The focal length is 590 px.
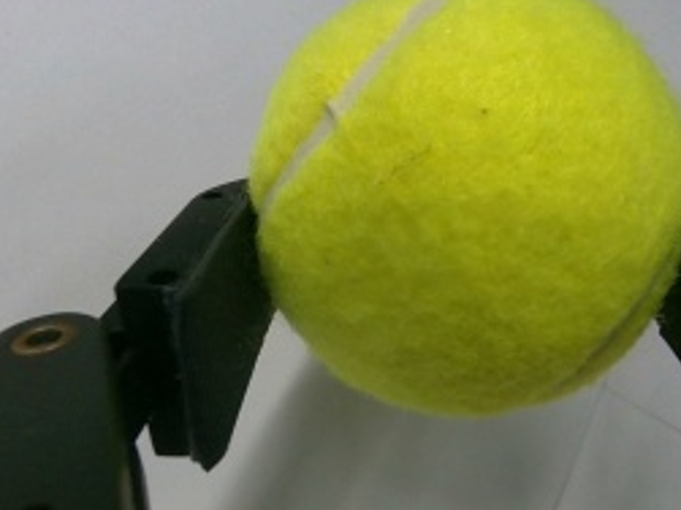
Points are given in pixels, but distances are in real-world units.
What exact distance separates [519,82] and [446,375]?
4.0cm

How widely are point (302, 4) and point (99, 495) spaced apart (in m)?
0.194

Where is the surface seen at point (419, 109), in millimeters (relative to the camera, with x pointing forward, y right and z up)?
(71, 10, 18)

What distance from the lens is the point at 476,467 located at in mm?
135

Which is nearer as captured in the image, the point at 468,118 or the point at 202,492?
the point at 468,118

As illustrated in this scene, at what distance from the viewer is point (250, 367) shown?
100mm

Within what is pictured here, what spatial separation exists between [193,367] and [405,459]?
0.073 m

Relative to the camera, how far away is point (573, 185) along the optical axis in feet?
0.226

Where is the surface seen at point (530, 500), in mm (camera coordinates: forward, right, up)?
(132, 45, -58)

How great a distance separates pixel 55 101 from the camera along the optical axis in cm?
18.2

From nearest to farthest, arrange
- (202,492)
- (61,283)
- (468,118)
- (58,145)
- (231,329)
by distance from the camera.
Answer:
1. (468,118)
2. (231,329)
3. (202,492)
4. (61,283)
5. (58,145)

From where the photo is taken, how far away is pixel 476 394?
0.081 meters

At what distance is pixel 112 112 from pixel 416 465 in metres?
0.131

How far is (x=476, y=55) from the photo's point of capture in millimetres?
71

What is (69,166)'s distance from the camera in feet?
0.560

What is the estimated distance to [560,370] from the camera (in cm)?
7.7

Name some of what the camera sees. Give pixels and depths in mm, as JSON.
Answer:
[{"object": "ball", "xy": [473, 191], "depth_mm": 70}]

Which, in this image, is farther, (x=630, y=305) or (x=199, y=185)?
(x=199, y=185)
